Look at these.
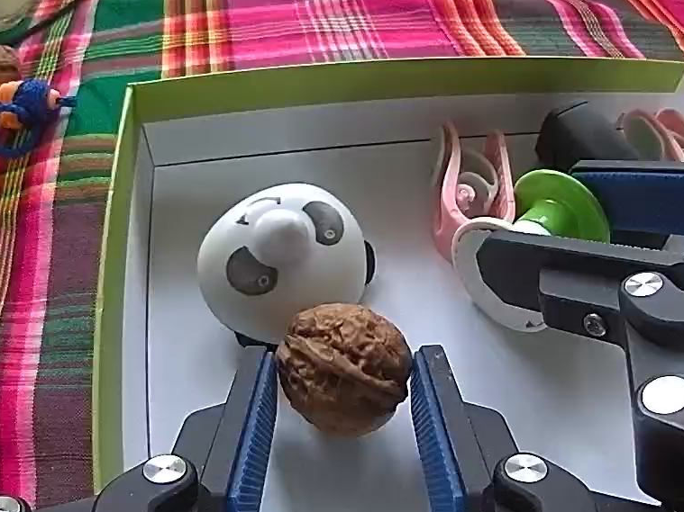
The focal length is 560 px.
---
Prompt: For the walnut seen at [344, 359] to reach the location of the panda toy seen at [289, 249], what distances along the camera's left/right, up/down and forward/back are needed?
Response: 0.013 m left; 0.021 m up; 0.026 m forward

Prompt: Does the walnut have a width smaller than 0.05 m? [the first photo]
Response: Yes

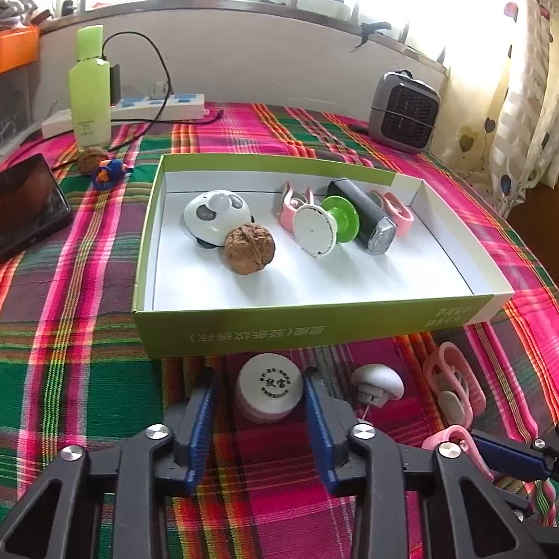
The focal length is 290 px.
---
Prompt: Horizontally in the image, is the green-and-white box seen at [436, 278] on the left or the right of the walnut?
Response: Right

